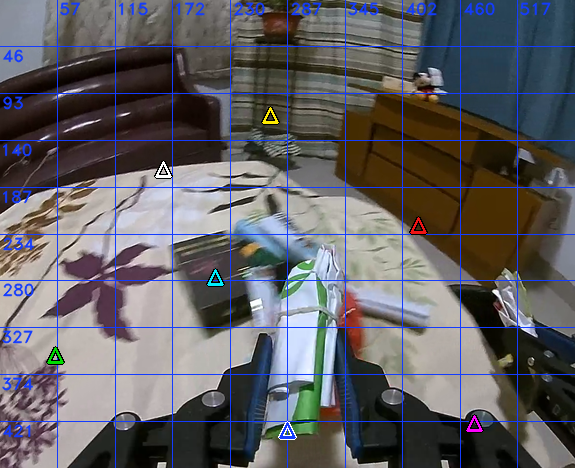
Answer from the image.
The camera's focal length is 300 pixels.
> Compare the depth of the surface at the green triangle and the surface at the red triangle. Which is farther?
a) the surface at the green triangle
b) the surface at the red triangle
b
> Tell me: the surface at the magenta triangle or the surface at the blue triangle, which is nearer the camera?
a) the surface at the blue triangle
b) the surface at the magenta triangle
b
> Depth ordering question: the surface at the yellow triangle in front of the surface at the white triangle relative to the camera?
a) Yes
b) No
b
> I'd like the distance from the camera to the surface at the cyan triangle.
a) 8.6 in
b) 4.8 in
a
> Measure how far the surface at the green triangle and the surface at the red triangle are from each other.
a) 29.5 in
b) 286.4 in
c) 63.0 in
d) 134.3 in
c
